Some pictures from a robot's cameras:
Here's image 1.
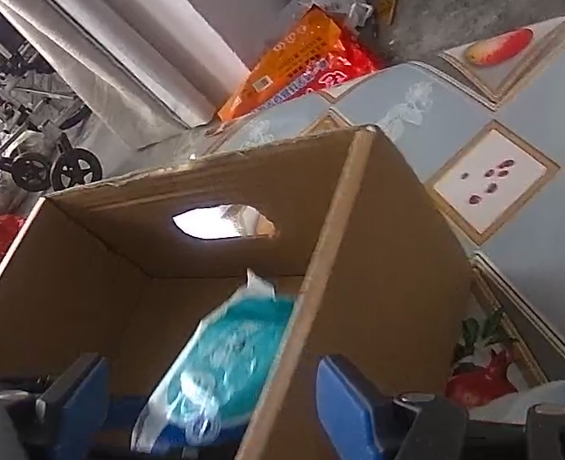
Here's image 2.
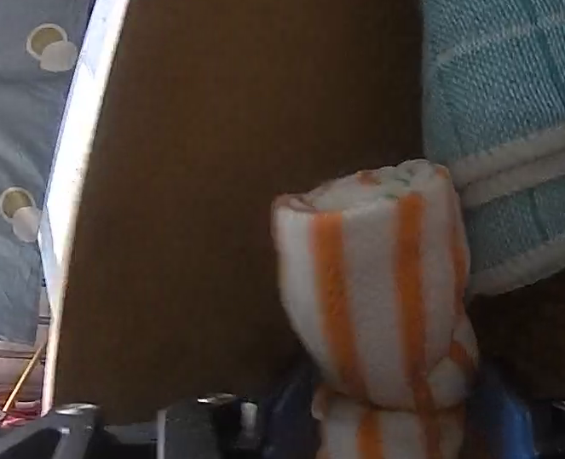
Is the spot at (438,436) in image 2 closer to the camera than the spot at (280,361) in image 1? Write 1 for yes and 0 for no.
1

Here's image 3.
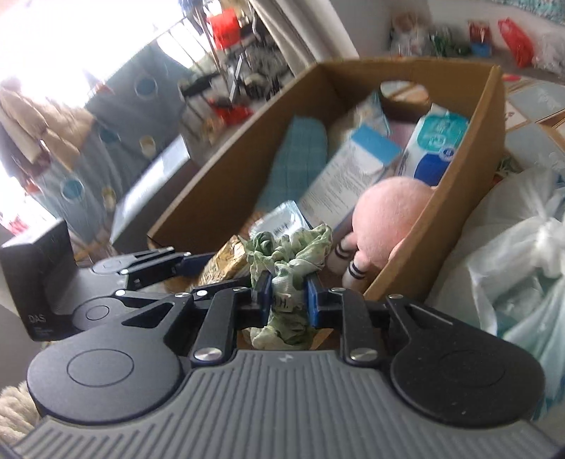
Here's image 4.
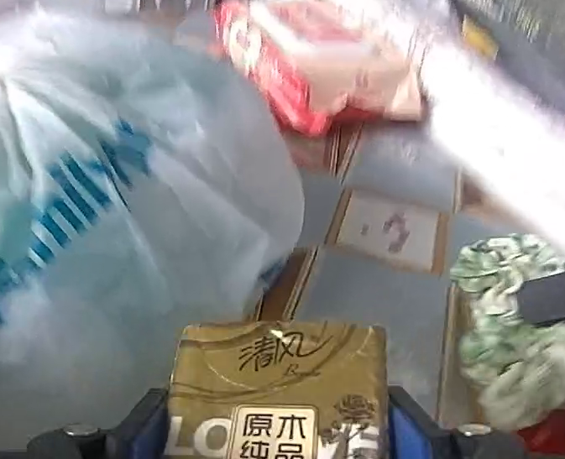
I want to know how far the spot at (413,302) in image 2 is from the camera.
4.6 in.

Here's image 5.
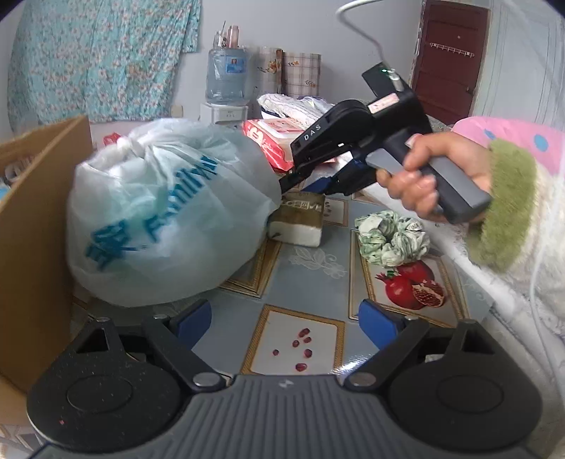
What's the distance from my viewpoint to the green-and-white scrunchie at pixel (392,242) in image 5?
10.8 in.

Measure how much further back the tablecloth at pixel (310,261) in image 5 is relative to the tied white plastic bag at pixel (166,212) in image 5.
3.7 in.

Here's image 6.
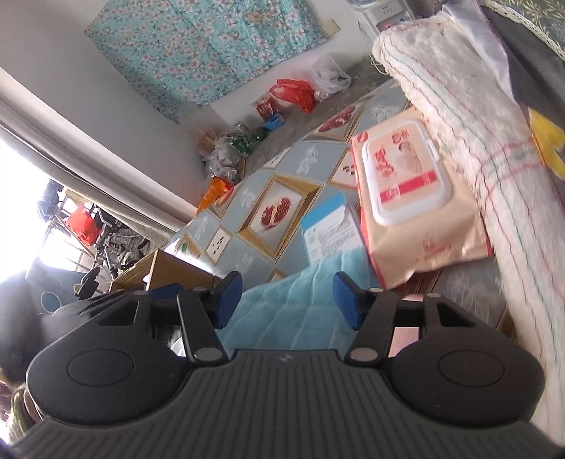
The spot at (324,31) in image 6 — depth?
49.5 in.

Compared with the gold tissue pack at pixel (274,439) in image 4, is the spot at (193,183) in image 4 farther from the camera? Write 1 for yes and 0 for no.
1

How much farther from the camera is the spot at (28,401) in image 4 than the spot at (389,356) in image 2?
2.6 in.

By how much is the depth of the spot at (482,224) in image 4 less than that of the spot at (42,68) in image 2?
67.7 in.

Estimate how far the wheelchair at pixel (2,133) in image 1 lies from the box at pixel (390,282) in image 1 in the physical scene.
69.1 in.

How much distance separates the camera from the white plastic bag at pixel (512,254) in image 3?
4.7 in.

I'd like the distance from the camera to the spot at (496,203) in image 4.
16.7 in.

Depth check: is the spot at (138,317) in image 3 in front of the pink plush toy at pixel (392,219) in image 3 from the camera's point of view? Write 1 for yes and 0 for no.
1

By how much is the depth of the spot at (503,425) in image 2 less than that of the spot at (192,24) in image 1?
55.5 in.

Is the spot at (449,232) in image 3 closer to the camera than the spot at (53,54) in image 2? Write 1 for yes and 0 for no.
1

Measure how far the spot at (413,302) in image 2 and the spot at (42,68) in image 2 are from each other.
89.2 in.

